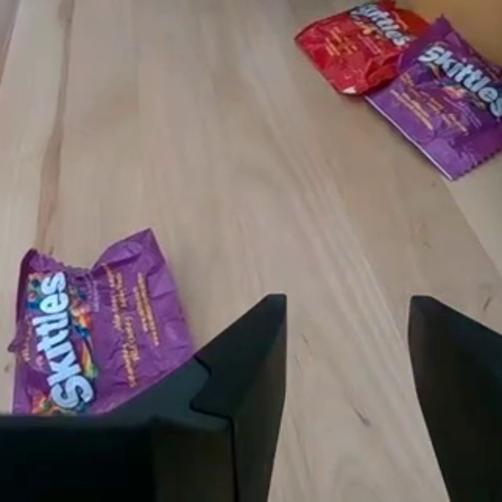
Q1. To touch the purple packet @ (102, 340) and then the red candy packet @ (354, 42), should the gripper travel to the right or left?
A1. Right.

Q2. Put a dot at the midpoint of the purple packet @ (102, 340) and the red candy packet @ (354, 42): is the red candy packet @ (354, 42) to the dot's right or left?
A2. Right.

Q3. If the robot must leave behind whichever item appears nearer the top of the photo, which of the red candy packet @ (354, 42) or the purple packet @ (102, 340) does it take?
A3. The purple packet.

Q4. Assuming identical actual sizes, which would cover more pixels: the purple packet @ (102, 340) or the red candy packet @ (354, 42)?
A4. The purple packet.

